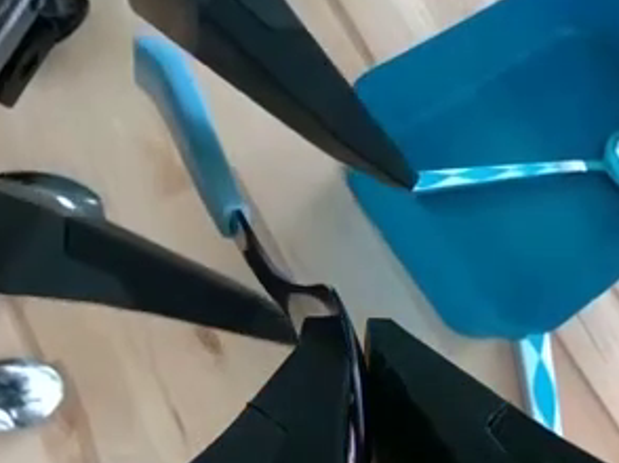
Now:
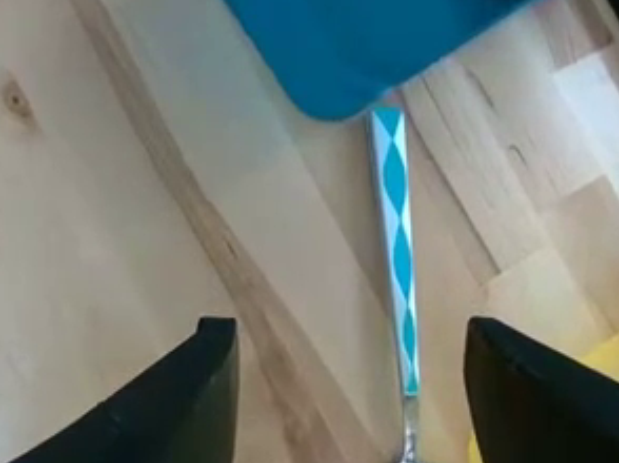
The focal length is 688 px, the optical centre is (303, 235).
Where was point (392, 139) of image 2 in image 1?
[540, 356]
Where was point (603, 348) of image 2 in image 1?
out of view
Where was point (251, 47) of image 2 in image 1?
[405, 272]
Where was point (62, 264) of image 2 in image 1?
out of view
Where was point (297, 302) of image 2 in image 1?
out of view
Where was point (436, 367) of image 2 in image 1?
out of view
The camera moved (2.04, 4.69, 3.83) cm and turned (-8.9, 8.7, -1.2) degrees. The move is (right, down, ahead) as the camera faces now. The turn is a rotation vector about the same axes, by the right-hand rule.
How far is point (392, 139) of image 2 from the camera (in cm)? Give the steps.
In image 1: (540, 356)
Lens distortion: small
Corrected for the turn = (540, 356) rotated by (8.9, -8.7, 1.2) degrees = (424, 249)
Parallax in y = 249 − 139 = 110 px
Pixels from centre = 249 − 235 = 14 px
Depth = (focal length × move down − pixels from centre × move ahead) ÷ parallax = (688 × 4.69 − 14 × 3.83) ÷ 110 = (3226.72 − 53.62) ÷ 110 = 3173.1 ÷ 110 = 28.8 cm
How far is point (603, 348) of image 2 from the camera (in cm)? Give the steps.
In image 1: out of view, so can't triangulate
Depth ≈ 29.9 cm
